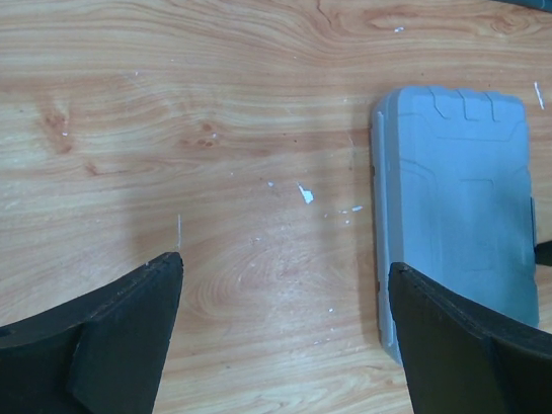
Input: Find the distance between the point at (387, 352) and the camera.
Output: approx. 0.29 metres
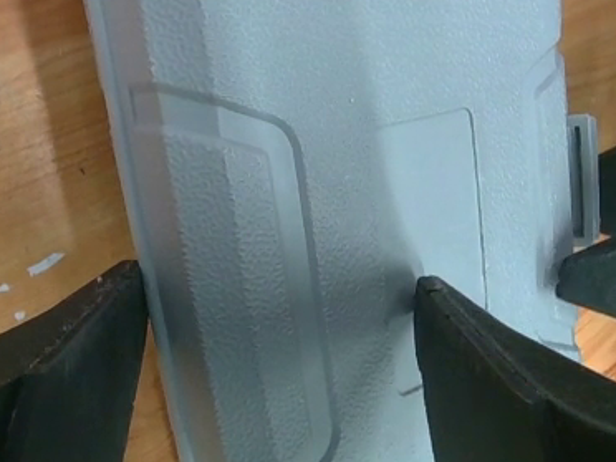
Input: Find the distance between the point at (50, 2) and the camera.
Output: approx. 0.14 metres
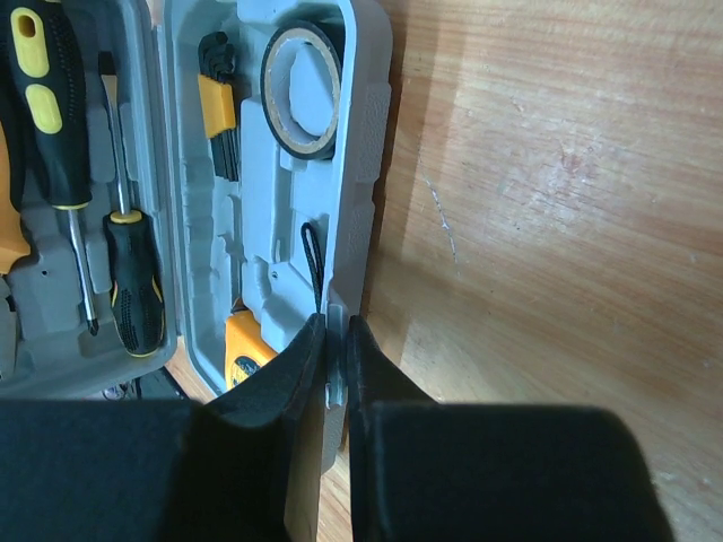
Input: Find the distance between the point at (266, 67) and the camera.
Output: approx. 0.15 metres
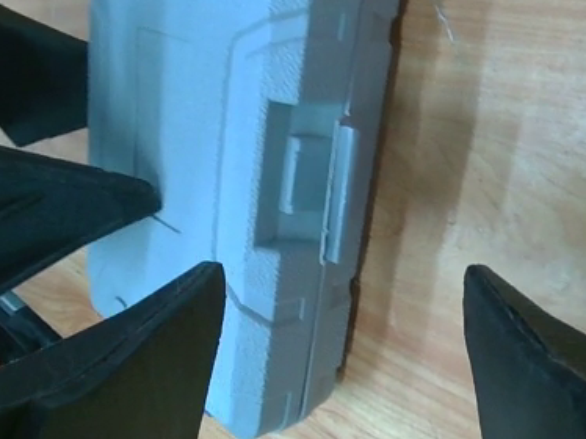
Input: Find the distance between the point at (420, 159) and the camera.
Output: approx. 0.19 metres
